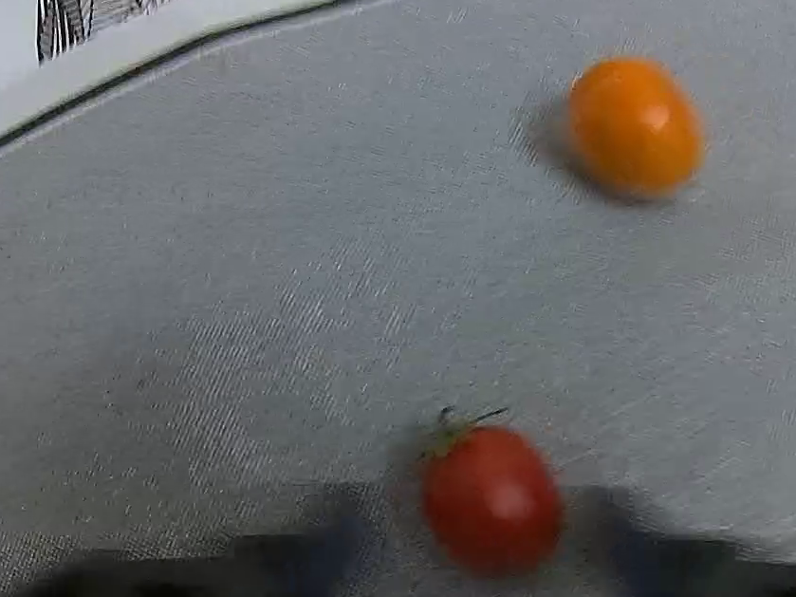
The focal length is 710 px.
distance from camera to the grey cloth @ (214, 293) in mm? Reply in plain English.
About 163 mm.
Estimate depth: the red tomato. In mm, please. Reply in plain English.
Roughly 128 mm from the viewpoint.
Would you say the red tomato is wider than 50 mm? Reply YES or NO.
NO.
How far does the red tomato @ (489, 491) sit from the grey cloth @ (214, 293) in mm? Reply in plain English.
It's about 85 mm.
